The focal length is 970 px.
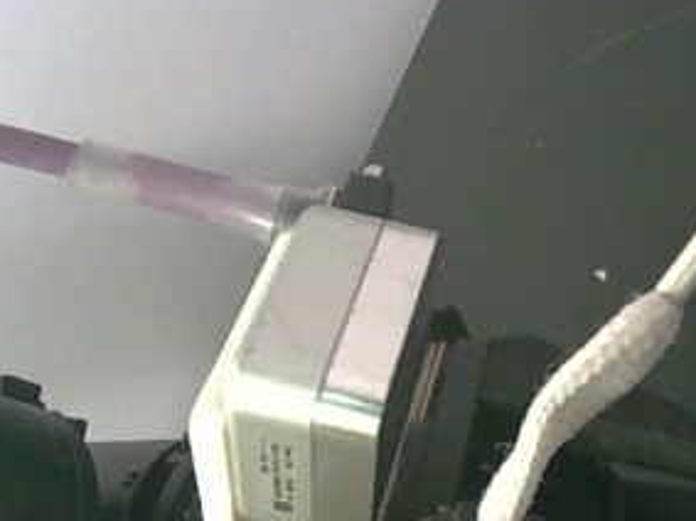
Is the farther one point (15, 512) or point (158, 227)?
point (158, 227)

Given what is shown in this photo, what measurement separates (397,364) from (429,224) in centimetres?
40.5

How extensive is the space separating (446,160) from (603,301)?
0.17 m

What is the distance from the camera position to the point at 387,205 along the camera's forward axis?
164 mm

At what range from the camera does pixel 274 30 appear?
0.66 m

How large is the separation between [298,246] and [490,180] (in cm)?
35.9

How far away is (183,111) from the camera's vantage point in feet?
2.18

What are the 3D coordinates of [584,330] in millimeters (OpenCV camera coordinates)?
(102, 30, 410)

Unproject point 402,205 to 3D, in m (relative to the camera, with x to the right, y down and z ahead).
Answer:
(0.033, -0.033, 0.579)

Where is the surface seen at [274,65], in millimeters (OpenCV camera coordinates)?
(-50, -135, 671)

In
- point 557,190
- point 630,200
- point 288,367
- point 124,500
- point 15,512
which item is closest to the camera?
point 288,367

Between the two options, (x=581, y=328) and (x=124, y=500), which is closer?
(x=124, y=500)

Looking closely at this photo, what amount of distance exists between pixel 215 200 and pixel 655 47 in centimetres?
29.8

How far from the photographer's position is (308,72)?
68.1cm

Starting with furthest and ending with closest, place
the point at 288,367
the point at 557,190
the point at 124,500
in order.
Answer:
the point at 557,190 > the point at 124,500 > the point at 288,367

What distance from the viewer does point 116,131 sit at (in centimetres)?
65.7

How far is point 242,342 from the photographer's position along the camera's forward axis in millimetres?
142

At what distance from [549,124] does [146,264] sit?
1.130 feet

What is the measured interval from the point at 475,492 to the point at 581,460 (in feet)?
0.11

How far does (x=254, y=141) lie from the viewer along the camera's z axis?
2.265ft

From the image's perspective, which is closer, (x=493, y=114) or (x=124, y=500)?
(x=124, y=500)

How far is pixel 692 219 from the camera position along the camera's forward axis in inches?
14.60

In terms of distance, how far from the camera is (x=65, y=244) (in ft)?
2.23
